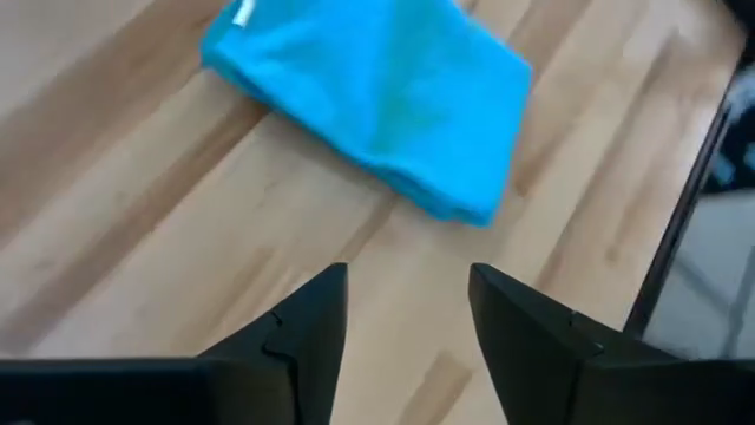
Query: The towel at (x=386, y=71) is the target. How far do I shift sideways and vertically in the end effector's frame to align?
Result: 0.7 cm to the left, then 5.9 cm up
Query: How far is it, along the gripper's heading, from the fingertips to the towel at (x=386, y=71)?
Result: 15.8 cm
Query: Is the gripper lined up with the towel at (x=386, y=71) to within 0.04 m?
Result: no
